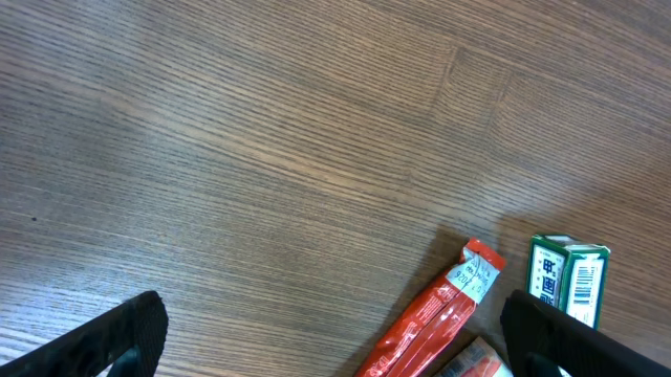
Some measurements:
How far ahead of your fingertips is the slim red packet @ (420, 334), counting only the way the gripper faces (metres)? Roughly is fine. 0.07 metres
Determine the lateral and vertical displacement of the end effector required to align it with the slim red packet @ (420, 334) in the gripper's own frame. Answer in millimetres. 50 millimetres right; 91 millimetres down
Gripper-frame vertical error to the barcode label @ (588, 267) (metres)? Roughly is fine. 0.05 metres down
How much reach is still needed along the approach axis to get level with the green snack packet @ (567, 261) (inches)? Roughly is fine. 3 inches
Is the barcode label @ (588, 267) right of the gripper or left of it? right
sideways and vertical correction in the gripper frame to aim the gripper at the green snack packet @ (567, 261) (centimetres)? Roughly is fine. 13 centimetres right; 5 centimetres down
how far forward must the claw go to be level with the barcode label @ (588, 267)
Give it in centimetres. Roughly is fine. 8 centimetres
